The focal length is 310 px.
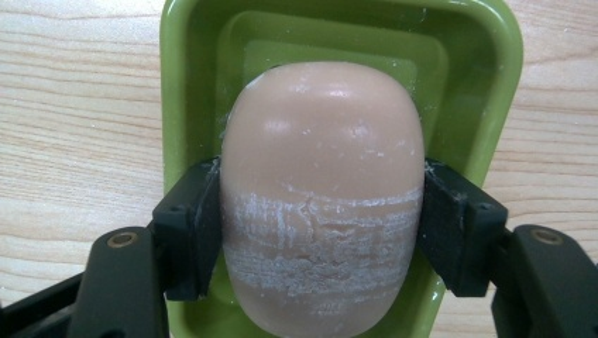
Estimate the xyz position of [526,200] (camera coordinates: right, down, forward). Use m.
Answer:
(0.097, 0.013, 0.129)

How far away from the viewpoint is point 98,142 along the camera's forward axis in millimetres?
120

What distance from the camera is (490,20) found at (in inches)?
2.78

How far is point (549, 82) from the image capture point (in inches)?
4.48

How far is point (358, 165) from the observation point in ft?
0.235

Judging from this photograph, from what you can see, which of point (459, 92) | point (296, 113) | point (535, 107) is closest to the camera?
point (296, 113)

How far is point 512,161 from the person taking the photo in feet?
0.406

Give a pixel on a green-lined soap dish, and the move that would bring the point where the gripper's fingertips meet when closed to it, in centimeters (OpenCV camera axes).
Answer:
(478, 90), offset (4.2, -3.1, -2.7)

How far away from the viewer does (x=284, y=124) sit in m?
0.070

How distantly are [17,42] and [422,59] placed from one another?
0.466 feet

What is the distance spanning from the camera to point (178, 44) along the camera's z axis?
0.075 meters

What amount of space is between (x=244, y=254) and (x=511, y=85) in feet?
0.267

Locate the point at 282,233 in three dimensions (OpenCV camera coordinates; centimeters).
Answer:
(-0.4, 1.6, 7.6)

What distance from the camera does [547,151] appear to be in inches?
4.82

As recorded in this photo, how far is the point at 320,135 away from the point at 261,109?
15mm

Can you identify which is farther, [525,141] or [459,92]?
[525,141]

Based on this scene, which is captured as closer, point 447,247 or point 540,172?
point 447,247

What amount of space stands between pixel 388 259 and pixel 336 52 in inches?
2.77
